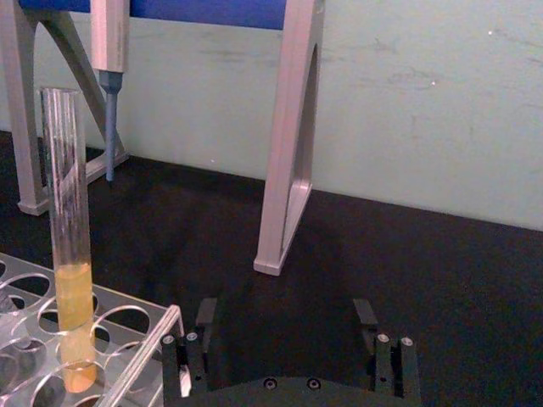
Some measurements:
The distance between the lens and the test tube at (69, 213) is 0.16 m.
The distance between the lens and the surface at (125, 129) is 0.49 m.
The distance between the lens and the surface at (187, 298) is 0.29 m.
The distance between the lens and the surface at (489, 263) is 0.34 m.
The distance between the lens and the surface at (297, 305) is 0.29 m.
The distance between the lens and the surface at (78, 30) is 0.43 m.
